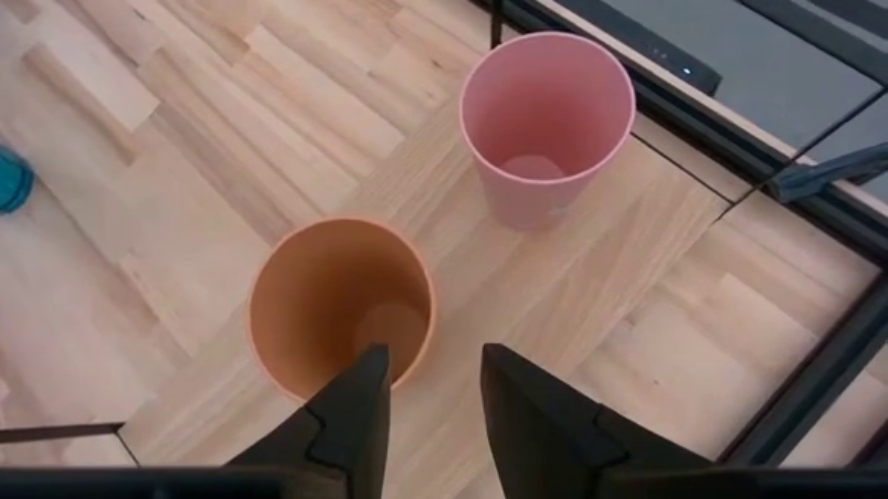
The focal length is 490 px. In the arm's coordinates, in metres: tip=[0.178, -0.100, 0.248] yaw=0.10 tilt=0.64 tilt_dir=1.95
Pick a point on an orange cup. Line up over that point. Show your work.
Orange cup: at (342, 307)
Going straight down, the gripper lands at: (485, 394)
Error right in the image ≈ -0.081 m
Error up in the image ≈ 0.050 m
Image right, in the arm's axes = (cos(yaw), sin(yaw)) = (cos(0.10), sin(0.10)) = (0.995, 0.100)
Image up, in the arm's axes = (-sin(yaw), cos(yaw)) = (-0.100, 0.995)
Move = error right × image right + error up × image up = -0.081 × (0.995, 0.100) + 0.050 × (-0.100, 0.995) = (-0.086, 0.042) m
New position = tip + move = (0.178, -0.100) + (-0.086, 0.042) = (0.092, -0.058) m
Distance to move = √((-0.086)² + 0.042²) = 0.096 m
Lined up before moving (within 0.02 m)? 0.096 ≥ 0.02, so no
